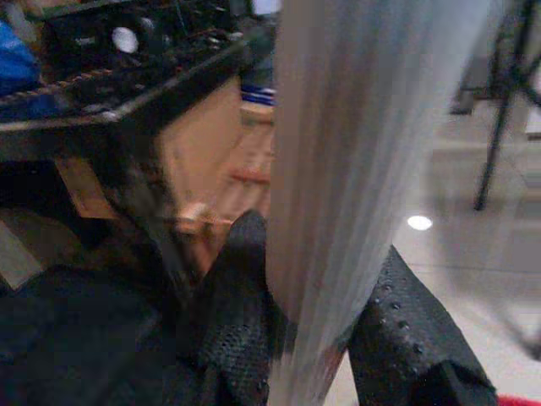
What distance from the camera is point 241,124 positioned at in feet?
3.209

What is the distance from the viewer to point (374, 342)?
6.6 centimetres

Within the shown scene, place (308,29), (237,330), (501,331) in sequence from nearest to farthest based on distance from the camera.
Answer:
(308,29)
(237,330)
(501,331)

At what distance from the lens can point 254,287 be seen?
0.227 feet

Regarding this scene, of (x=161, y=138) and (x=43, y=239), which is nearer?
(x=161, y=138)

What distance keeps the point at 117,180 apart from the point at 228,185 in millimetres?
242

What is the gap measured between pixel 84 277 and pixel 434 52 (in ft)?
3.343

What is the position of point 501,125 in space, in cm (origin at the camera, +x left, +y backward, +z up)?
(-70.7, -106.1, 24.3)

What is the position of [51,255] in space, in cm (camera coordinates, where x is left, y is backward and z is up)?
(60.9, -93.7, -14.2)

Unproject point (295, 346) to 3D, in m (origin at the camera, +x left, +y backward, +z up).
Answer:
(-0.004, -0.066, -0.027)

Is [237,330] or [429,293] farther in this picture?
[429,293]

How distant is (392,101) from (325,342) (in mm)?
44

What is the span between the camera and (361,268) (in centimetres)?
5.7

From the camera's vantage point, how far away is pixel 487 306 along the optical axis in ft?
2.933

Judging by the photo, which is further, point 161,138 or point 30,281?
point 30,281

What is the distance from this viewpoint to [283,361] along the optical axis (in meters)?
0.071

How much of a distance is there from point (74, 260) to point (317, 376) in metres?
1.000

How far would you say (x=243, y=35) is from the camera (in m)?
0.912

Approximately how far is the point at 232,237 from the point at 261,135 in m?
0.872

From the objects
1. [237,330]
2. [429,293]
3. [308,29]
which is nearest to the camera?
[308,29]

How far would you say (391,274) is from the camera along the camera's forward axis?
7.3 cm

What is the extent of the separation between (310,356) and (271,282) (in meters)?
0.017

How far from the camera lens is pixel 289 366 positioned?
2.75 inches
